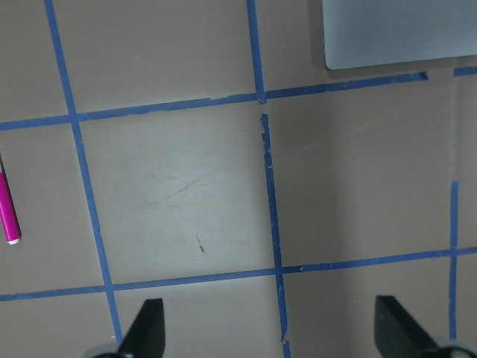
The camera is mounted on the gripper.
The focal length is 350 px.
The distance from the fingertips to the pen located at (7, 210) is 44.0 centimeters.
